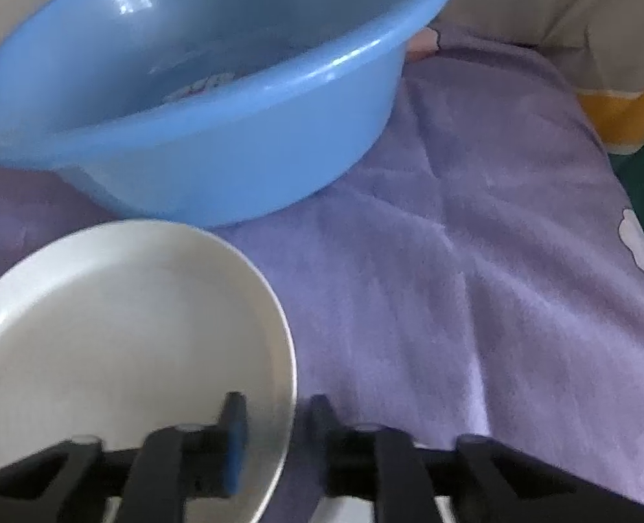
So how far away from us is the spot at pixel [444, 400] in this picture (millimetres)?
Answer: It's 150 mm away.
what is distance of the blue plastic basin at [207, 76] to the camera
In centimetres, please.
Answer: Maybe 30.4 cm.
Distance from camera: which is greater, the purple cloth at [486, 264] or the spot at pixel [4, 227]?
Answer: The spot at pixel [4, 227] is deeper.
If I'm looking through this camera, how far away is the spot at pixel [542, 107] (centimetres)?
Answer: I'd say 24.2 cm.
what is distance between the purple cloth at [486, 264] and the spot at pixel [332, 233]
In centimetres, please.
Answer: I'd say 6.5 cm.
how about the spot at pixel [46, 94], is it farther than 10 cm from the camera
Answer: Yes.
